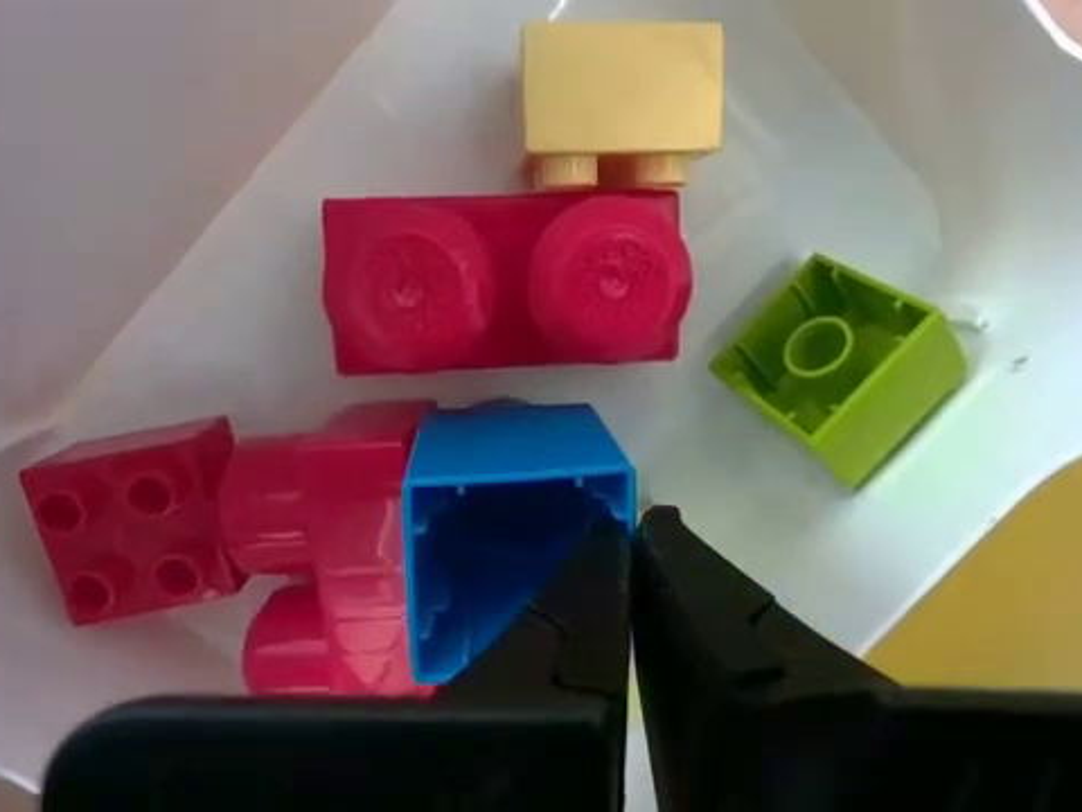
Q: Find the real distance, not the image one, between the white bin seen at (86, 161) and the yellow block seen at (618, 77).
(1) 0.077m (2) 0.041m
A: 1
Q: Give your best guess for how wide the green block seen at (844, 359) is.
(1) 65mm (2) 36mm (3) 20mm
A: 2
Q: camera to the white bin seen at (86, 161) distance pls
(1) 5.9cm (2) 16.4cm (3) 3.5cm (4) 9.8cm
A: 4
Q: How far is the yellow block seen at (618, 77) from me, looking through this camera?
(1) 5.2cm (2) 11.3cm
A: 2
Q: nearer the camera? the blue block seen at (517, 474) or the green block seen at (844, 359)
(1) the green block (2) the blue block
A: 2
